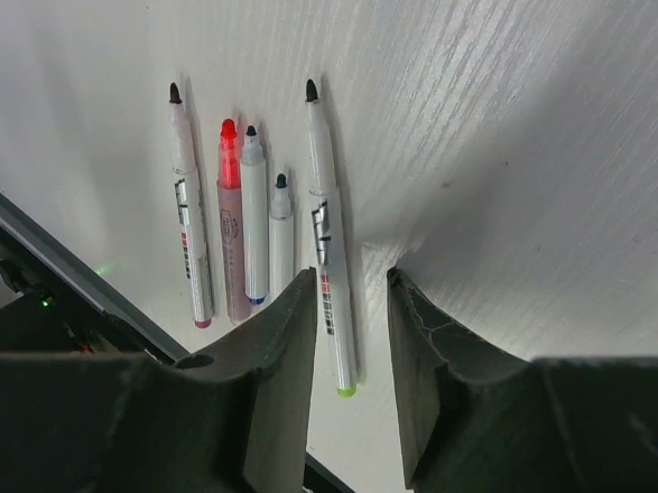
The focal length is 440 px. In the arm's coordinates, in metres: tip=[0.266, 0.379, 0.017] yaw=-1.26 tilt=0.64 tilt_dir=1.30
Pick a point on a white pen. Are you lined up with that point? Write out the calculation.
White pen: at (325, 204)
Going straight down, the gripper lands at: (365, 263)
Offset right in the picture ≈ -0.013 m
Offset up in the picture ≈ 0.022 m
Picture right, in the arm's axes = (cos(yaw), sin(yaw)) = (cos(-1.26), sin(-1.26)) = (0.306, -0.952)
Picture up, in the arm's axes = (-sin(yaw), cos(yaw)) = (0.952, 0.306)
Move = offset right * picture right + offset up * picture up = -0.013 * (0.306, -0.952) + 0.022 * (0.952, 0.306) = (0.017, 0.019) m
Goal = tip + move = (0.266, 0.379) + (0.017, 0.019) = (0.283, 0.398) m
Length of the move = sqrt(0.017^2 + 0.019^2) = 0.025 m
Lined up (within 0.02 m)? 0.025 >= 0.02, so no
